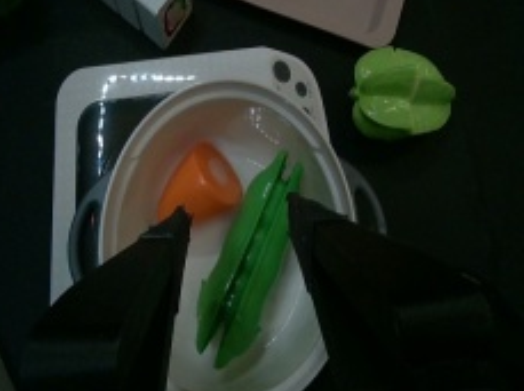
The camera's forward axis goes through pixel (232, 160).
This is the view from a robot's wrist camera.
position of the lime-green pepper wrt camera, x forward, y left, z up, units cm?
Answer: (23.2, -11.2, 3.4)
